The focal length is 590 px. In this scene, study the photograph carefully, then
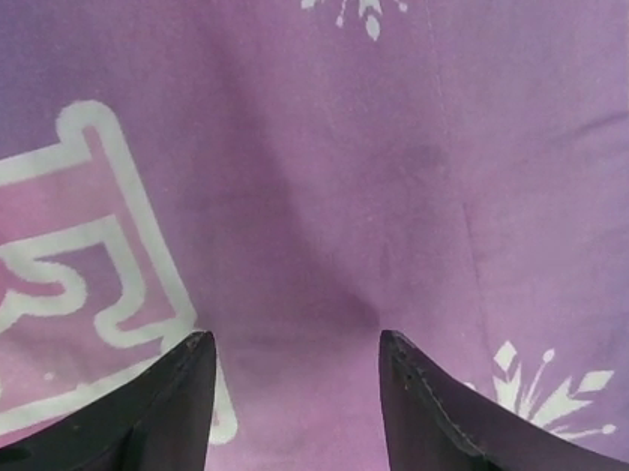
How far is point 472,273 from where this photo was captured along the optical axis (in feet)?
0.539

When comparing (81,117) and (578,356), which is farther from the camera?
(578,356)

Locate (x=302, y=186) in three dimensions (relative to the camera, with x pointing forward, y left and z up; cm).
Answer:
(14.6, 0.3, 1.2)

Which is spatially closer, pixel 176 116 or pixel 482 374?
pixel 176 116

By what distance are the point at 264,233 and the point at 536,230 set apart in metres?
0.075

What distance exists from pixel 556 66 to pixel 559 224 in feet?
0.140

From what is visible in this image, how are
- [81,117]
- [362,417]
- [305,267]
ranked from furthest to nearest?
[362,417]
[305,267]
[81,117]

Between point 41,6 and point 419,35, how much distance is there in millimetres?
83

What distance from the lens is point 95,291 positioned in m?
0.145

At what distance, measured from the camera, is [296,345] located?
0.531 feet

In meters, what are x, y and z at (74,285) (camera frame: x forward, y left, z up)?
(0.143, 0.060, -0.013)

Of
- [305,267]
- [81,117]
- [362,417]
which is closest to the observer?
[81,117]

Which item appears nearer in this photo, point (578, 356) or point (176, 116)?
point (176, 116)

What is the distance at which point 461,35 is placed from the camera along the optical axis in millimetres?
141

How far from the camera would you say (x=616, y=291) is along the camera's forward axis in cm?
17.8

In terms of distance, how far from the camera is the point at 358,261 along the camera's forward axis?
15.6cm

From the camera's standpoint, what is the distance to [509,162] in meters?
0.155

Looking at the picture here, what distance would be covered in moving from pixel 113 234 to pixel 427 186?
7.9 centimetres

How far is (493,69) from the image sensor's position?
0.478 ft

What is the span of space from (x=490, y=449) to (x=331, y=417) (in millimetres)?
103

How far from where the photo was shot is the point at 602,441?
0.200 metres

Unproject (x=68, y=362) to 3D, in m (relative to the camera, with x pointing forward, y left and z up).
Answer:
(0.150, 0.065, -0.033)
